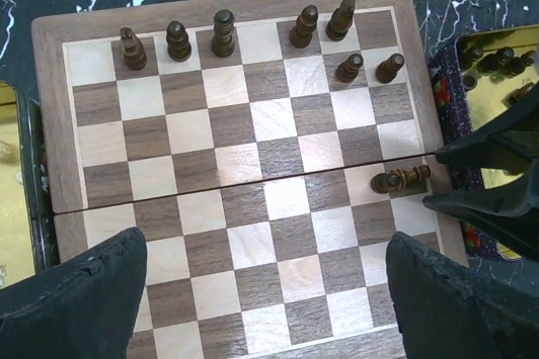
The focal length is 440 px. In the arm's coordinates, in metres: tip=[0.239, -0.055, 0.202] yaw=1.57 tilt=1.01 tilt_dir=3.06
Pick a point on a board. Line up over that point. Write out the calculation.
Board: at (235, 159)
Going straight down, the gripper lands at: (239, 241)
Offset right in the picture ≈ -0.003 m
Offset up in the picture ≈ 0.059 m
Picture right, in the arm's axes = (cos(yaw), sin(yaw)) = (cos(1.57), sin(1.57)) = (0.001, 1.000)
Picture up, in the arm's axes = (-sin(yaw), cos(yaw)) = (-1.000, 0.001)
Move = offset right × picture right + offset up × picture up = -0.003 × (0.001, 1.000) + 0.059 × (-1.000, 0.001) = (-0.059, -0.003) m
Target = tip + move = (0.239, -0.055) + (-0.059, -0.003) = (0.180, -0.058) m
Distance to move = √((-0.059)² + (-0.003)²) = 0.059 m
Lined up before moving (within 0.02 m)? 0.059 ≥ 0.02, so no
